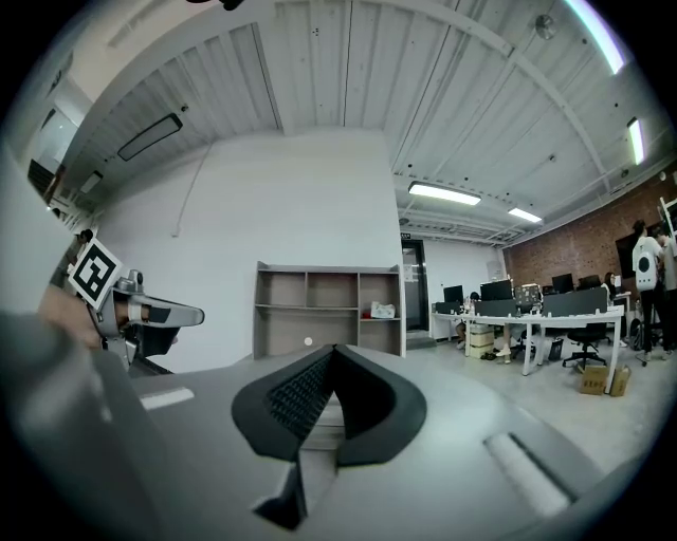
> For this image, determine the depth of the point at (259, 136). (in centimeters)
133.5 cm, roughly.
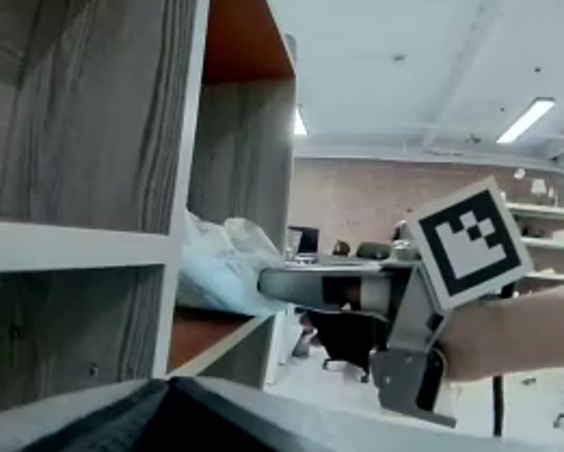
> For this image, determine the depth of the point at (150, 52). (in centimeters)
13.5 cm, roughly.
